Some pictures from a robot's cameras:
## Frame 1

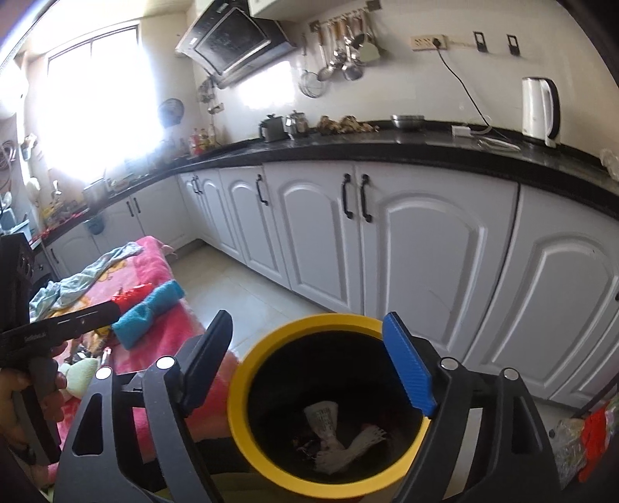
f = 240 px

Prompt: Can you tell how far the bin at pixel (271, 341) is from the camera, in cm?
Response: 32.9

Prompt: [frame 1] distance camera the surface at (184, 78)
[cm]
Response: 173.7

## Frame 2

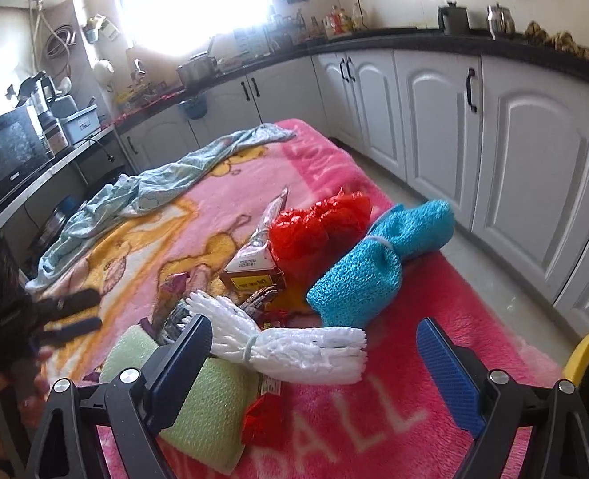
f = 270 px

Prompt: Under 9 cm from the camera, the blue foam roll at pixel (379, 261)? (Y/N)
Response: N

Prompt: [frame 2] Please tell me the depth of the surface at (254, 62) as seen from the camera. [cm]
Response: 142.6

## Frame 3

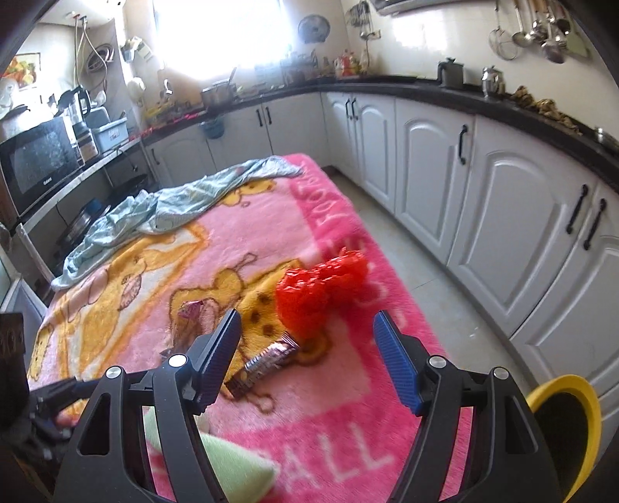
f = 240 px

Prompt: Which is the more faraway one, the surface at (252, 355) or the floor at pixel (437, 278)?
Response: floor at pixel (437, 278)

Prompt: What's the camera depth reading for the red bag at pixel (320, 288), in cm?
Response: 21.8

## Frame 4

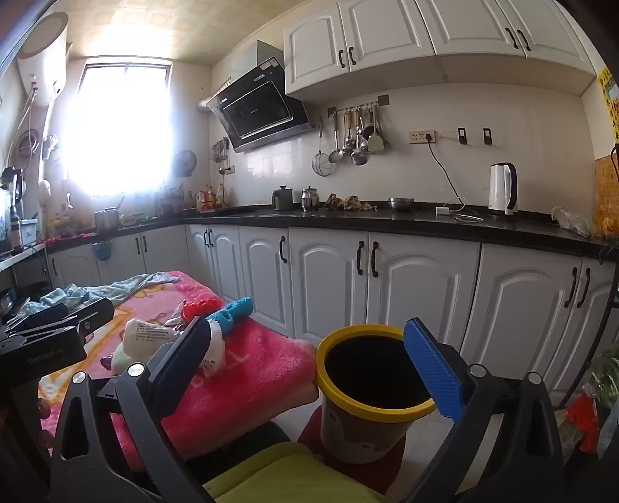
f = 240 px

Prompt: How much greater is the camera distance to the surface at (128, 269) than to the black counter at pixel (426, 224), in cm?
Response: 78.9

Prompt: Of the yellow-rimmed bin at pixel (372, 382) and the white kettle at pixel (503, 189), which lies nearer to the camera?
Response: yellow-rimmed bin

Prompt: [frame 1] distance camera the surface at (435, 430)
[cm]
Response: 4.5

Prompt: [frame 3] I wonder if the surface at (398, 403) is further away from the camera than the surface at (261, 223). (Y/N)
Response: N

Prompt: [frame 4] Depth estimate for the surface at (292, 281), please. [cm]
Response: 112.3

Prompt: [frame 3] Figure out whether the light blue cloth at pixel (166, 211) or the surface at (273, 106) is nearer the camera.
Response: light blue cloth at pixel (166, 211)

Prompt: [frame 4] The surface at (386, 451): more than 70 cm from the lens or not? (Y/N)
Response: N

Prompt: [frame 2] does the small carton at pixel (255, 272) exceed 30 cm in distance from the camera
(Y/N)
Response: N

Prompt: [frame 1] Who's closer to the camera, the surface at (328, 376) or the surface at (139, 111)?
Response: surface at (328, 376)

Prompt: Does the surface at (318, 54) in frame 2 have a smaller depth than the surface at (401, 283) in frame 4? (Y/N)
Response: N

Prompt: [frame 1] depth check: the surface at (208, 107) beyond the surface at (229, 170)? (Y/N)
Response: Y

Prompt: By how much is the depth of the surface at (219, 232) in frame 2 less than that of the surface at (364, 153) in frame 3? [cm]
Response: 85.5

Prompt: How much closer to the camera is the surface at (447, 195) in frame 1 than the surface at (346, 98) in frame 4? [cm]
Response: 85.9

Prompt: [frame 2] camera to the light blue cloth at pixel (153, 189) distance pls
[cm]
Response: 50.1

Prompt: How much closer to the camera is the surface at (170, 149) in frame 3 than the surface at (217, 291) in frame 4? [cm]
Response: 38.6

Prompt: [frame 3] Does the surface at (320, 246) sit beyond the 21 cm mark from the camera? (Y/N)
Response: Y

